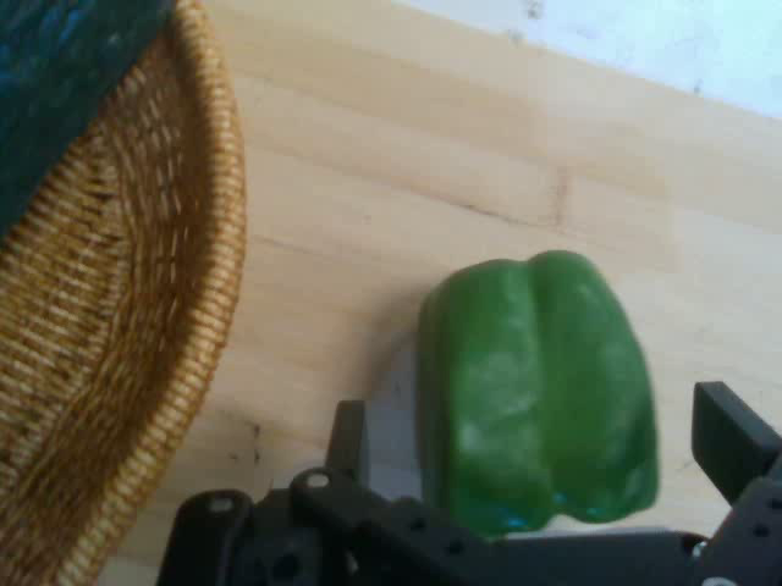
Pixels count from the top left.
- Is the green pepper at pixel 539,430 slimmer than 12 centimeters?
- Yep.
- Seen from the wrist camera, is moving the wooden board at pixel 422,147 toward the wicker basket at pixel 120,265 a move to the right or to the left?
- Left.
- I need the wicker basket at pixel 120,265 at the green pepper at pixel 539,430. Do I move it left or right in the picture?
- Right.
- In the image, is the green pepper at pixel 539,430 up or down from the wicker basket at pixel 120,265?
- Down.
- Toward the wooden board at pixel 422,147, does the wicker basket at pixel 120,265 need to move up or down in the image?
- Up.
